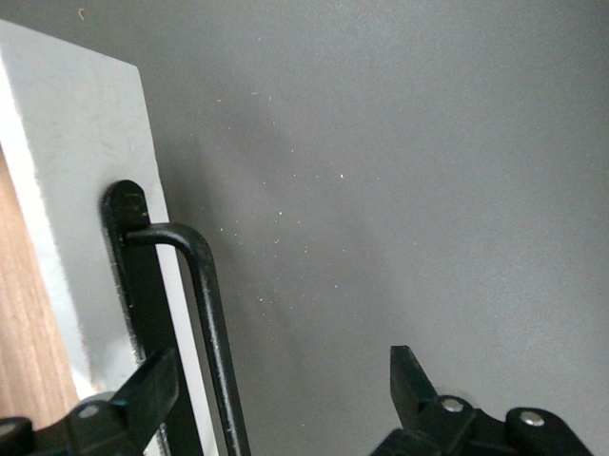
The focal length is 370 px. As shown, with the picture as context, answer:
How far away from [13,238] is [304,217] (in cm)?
19.6

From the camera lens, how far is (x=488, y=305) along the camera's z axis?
0.319 m

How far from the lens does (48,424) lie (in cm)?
22.2

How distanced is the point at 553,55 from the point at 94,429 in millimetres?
340

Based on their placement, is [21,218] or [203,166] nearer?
[21,218]

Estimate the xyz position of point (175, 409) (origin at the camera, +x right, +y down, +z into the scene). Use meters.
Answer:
(-0.062, 0.084, 0.173)

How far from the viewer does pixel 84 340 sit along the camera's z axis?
0.142 meters

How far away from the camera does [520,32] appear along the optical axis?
262mm

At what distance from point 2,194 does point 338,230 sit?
0.223 meters

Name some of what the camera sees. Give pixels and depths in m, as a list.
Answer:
- black bar handle (213, 332): 0.160 m

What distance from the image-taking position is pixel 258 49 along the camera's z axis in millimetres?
283

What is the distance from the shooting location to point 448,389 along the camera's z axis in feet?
1.120

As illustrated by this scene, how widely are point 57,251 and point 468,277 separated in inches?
11.55

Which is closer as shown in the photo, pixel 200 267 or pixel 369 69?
pixel 200 267

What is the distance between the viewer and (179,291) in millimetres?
194

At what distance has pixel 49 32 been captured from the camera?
0.967ft

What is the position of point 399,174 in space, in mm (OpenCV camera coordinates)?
(74, -47, 297)

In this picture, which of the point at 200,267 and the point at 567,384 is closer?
the point at 200,267
